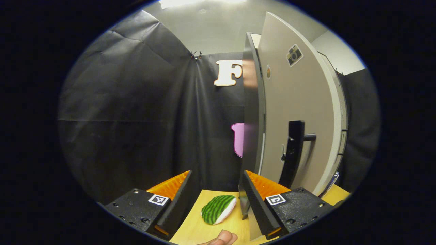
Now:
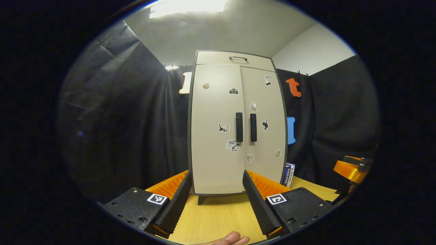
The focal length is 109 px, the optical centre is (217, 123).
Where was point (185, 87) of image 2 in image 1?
[221, 78]
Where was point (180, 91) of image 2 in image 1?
[216, 82]
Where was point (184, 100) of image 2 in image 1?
[221, 94]
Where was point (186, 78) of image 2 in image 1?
[220, 66]
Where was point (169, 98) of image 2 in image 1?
[201, 92]
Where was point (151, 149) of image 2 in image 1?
[181, 157]
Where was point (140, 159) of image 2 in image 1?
[168, 172]
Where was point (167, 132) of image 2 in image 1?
[201, 133]
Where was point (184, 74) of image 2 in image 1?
[218, 62]
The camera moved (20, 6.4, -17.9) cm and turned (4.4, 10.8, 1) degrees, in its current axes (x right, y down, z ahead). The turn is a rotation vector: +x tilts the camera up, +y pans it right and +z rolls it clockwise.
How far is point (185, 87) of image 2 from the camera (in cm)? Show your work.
Same point in image 1: (221, 78)
Lens distortion: too large to triangulate
Depth ≈ 102.4 cm
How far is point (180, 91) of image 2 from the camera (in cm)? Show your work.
Same point in image 1: (216, 82)
Lens distortion: too large to triangulate
Depth ≈ 102.4 cm
